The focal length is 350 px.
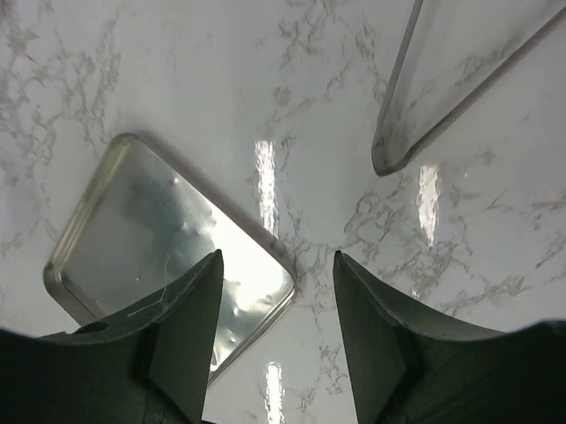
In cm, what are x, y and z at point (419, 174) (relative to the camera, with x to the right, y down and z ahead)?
(8.8, -2.4, 21.9)

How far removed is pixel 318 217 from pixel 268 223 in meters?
0.04

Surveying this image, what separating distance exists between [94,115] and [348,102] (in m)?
0.20

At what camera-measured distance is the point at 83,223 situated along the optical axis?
30.3 cm

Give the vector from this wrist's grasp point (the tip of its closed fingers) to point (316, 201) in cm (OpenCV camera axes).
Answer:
(2.6, -2.8, 9.3)

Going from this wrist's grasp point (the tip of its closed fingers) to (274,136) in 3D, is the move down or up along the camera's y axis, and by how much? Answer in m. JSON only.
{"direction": "up", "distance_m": 0.074}

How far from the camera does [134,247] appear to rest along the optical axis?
0.29 metres

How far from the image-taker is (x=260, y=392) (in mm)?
289

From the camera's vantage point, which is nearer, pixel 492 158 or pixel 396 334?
pixel 396 334

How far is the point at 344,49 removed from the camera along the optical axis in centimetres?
21.6

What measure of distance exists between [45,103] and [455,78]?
0.32 metres

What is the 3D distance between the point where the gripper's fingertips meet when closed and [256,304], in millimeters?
133

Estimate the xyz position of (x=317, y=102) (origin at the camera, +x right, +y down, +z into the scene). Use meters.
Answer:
(0.024, -0.073, 0.227)

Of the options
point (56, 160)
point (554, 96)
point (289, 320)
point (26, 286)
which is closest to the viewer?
point (554, 96)

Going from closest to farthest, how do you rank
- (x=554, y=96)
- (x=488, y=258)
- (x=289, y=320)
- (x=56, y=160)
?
(x=554, y=96)
(x=488, y=258)
(x=289, y=320)
(x=56, y=160)

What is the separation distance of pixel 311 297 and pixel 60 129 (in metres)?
0.25

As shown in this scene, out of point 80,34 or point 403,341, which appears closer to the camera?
point 403,341

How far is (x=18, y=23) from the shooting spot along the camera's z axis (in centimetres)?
28.2

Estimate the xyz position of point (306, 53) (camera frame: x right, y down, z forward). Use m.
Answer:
(0.016, -0.104, 0.223)

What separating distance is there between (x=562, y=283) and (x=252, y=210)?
203 mm

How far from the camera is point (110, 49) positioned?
0.26 meters

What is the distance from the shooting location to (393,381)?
0.07 metres

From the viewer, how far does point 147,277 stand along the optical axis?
0.30 m

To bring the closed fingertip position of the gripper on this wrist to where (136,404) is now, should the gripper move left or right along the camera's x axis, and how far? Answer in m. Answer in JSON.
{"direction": "left", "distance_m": 0.025}

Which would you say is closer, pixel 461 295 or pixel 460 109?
pixel 460 109

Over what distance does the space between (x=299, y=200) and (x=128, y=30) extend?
18.0cm

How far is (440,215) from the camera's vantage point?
0.722 ft
